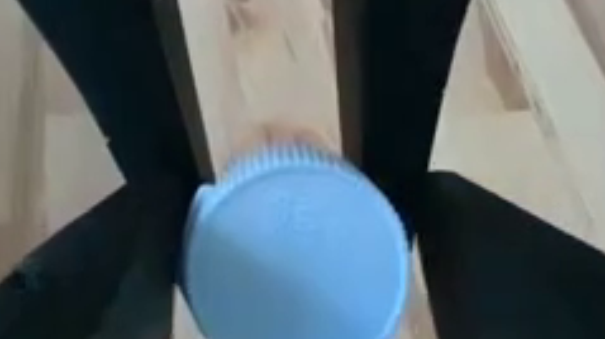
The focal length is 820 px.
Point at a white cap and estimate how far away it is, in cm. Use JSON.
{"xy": [297, 254], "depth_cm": 9.6}
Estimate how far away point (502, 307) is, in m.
0.081
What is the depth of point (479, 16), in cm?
41.1
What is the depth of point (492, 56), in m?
0.396
